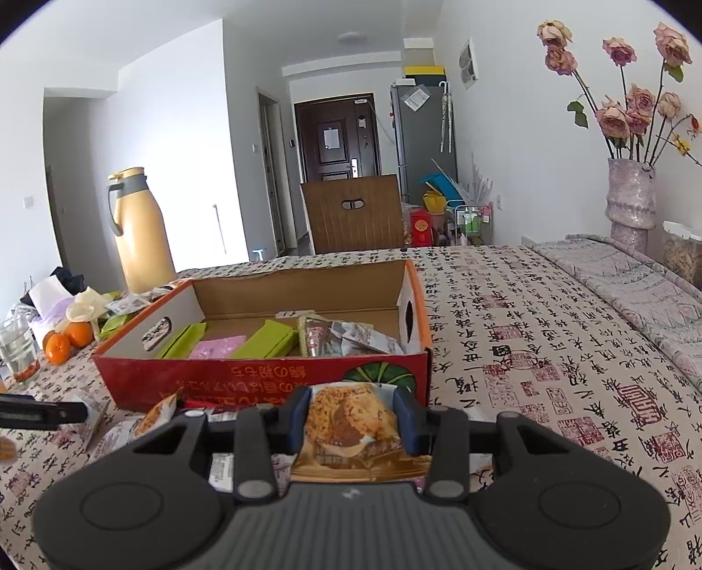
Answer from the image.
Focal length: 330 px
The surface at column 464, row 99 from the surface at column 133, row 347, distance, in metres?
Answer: 2.726
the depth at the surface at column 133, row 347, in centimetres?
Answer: 31.8
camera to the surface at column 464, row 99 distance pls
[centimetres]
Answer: 205.4
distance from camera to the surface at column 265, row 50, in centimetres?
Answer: 289.2
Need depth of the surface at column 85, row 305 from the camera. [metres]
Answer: 0.459
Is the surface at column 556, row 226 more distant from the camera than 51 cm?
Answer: Yes.
